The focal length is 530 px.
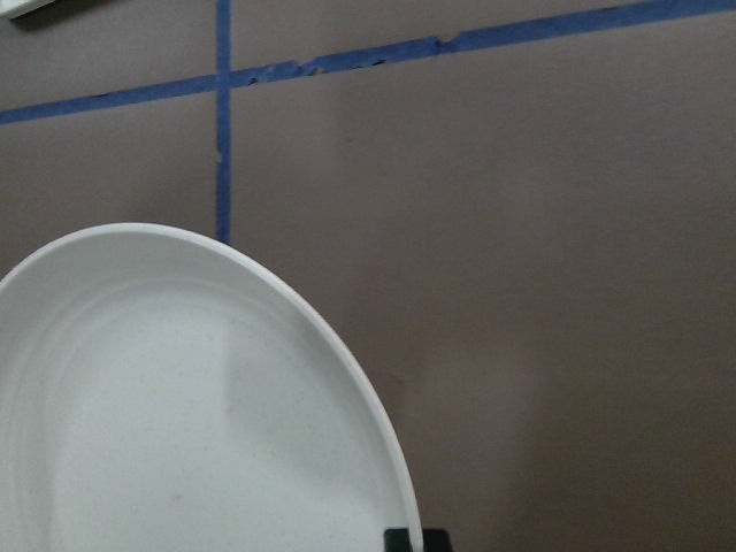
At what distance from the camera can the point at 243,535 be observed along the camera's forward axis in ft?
0.622

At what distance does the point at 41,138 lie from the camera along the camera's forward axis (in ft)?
1.191

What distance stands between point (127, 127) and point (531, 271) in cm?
26.2

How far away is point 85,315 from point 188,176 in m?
0.135

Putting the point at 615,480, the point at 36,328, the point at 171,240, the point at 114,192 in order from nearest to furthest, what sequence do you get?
the point at 171,240 < the point at 36,328 < the point at 615,480 < the point at 114,192

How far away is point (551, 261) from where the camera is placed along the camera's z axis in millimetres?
244

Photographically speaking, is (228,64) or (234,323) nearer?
(234,323)

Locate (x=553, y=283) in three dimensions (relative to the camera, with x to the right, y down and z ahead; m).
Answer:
(0.084, 0.004, 0.243)

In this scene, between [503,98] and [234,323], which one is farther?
[503,98]

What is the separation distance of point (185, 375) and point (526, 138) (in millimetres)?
181

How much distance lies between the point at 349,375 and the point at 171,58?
0.247m

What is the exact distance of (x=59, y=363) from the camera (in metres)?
0.212

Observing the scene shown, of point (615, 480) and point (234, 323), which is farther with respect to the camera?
point (615, 480)

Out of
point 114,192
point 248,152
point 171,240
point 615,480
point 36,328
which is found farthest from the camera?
point 114,192

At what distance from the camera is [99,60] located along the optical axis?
345mm

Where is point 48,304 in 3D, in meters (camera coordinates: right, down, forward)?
(-0.123, 0.011, 0.204)

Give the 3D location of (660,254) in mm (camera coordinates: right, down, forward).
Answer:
(125, -8, 228)

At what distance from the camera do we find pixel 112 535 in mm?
209

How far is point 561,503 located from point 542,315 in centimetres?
8.5

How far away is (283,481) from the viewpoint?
186mm

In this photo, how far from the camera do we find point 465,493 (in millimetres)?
256

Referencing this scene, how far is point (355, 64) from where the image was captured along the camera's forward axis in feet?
0.918

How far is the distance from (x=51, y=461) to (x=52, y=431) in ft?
0.042
